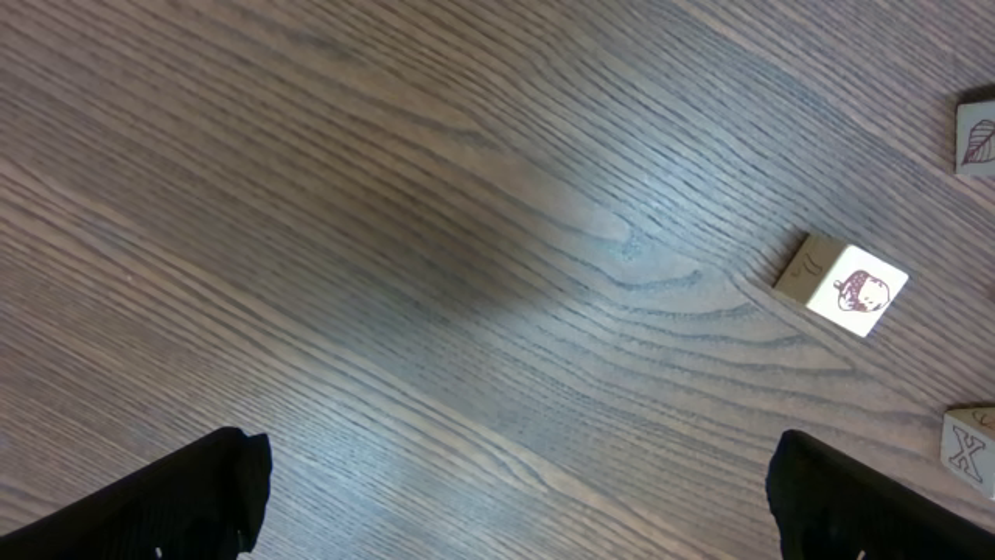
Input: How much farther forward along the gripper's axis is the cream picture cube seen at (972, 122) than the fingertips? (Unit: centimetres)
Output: 14.8 cm
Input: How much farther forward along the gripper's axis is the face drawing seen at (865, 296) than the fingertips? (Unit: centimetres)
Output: 11.2 cm
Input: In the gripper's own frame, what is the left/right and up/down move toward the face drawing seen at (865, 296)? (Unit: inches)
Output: Right by 6.0 in, then down by 1.0 in
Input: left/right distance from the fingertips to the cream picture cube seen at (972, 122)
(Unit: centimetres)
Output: Right by 19.9 cm
